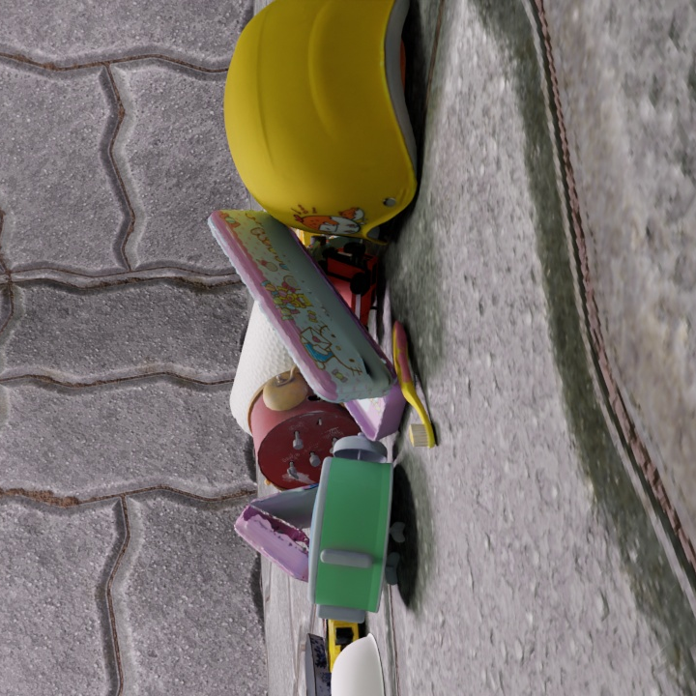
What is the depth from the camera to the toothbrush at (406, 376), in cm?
66.0
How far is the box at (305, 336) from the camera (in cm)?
73.5
